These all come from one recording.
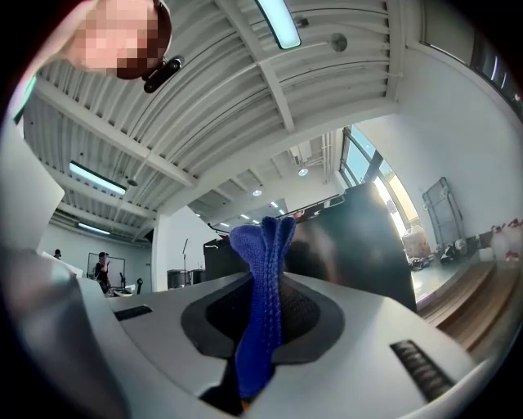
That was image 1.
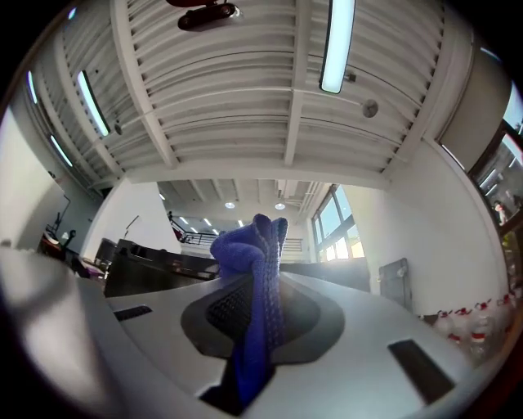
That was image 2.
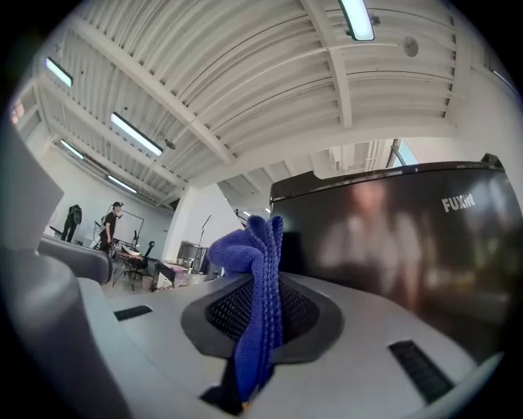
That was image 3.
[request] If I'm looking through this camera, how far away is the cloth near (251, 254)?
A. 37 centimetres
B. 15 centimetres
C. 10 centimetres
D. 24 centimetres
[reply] C. 10 centimetres
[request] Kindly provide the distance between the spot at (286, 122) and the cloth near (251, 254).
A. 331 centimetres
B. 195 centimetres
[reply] B. 195 centimetres
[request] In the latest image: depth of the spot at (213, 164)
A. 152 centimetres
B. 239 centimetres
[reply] B. 239 centimetres
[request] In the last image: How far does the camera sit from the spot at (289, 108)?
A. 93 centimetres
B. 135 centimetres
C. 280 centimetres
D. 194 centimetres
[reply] B. 135 centimetres
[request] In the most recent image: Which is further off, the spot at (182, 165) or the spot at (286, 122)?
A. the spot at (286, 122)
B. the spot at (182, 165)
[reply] B. the spot at (182, 165)
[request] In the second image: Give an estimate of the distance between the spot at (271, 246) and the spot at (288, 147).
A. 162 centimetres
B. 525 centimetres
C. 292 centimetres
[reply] A. 162 centimetres
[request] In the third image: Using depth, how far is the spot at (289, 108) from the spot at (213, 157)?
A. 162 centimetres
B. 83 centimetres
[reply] A. 162 centimetres
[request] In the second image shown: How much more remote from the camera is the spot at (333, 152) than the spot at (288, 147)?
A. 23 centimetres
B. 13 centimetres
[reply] A. 23 centimetres
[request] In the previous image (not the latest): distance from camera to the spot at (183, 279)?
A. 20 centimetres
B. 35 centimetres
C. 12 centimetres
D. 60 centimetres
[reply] C. 12 centimetres
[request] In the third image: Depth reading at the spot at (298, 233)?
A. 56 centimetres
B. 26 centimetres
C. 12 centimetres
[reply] C. 12 centimetres
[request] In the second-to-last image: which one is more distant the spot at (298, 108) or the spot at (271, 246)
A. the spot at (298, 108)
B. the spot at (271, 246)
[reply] A. the spot at (298, 108)
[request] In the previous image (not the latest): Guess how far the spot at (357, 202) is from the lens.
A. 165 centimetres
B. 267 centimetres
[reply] B. 267 centimetres
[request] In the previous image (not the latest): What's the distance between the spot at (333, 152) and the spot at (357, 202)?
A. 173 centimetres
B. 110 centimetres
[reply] A. 173 centimetres
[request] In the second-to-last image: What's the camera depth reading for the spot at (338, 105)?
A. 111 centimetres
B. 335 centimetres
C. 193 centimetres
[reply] A. 111 centimetres
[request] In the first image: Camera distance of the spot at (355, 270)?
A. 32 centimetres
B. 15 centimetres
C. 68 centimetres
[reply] B. 15 centimetres
